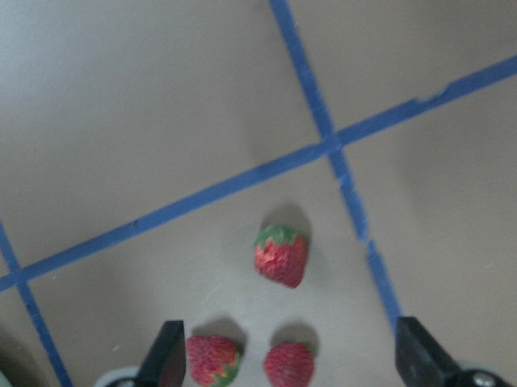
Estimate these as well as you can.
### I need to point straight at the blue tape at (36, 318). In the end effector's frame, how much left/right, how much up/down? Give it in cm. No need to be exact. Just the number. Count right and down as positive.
[-17, 4]

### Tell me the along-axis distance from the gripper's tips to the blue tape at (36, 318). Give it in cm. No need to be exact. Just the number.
10

